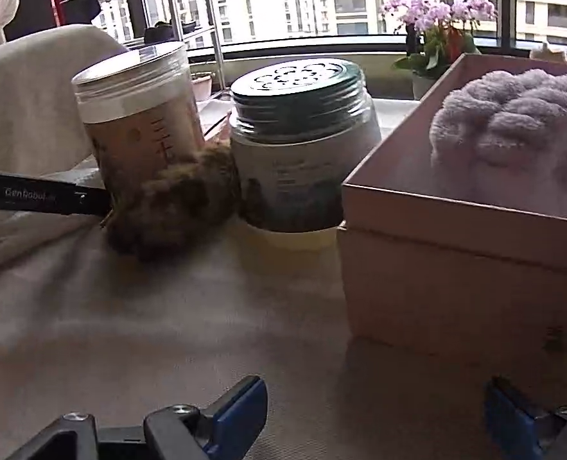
(1) distance camera the spot at (298, 129)
[A] 33.4 cm
[B] 21.8 cm
[C] 14.3 cm
Solution: [B] 21.8 cm
(2) How far do you reckon the spot at (97, 93) is from the spot at (383, 27)?
[A] 388.5 cm
[B] 215.5 cm
Solution: [B] 215.5 cm
(3) What's the depth to the spot at (26, 267)?
[A] 29.7 cm
[B] 10.4 cm
[C] 17.6 cm
Solution: [A] 29.7 cm
(4) What's the z-distance of the spot at (383, 27) from the camera?
[A] 363.5 cm
[B] 213.5 cm
[C] 73.6 cm
[D] 125.4 cm
Solution: [B] 213.5 cm
